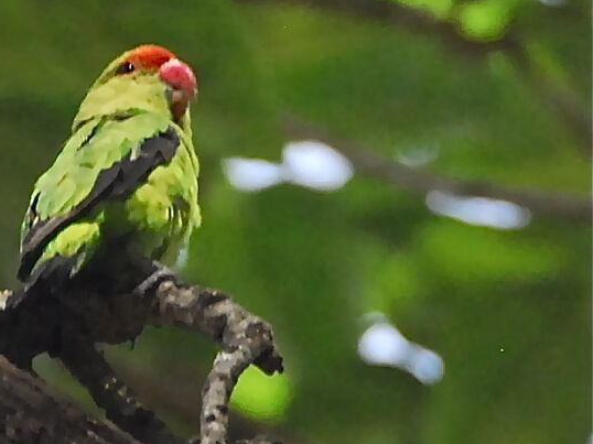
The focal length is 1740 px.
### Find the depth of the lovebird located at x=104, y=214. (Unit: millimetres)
709 millimetres

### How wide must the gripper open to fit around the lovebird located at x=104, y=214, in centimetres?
6.6 centimetres

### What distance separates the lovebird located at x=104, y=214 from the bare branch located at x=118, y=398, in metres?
0.100 metres

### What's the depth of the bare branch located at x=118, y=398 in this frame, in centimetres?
63.4 centimetres

